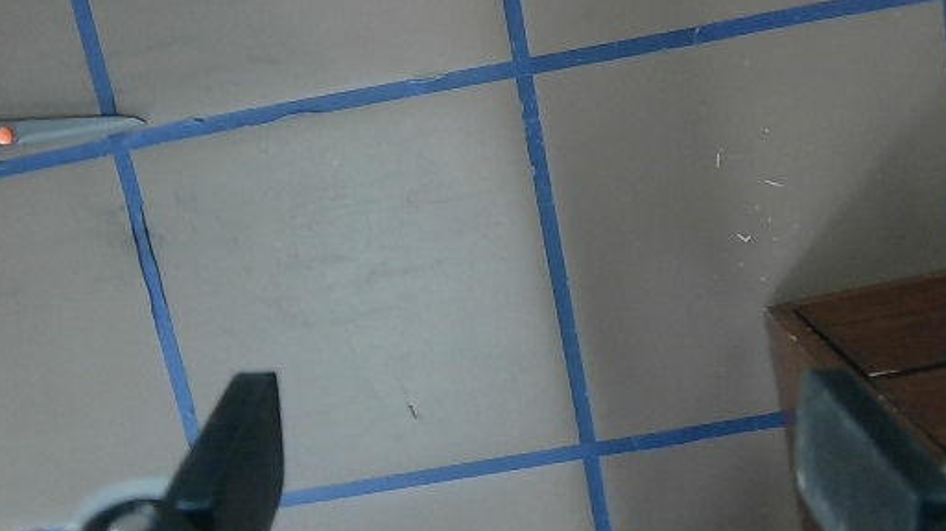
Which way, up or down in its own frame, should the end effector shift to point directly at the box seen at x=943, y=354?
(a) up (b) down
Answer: b
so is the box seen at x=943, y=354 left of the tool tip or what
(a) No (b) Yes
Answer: a
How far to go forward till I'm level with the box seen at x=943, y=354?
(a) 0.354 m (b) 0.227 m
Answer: b
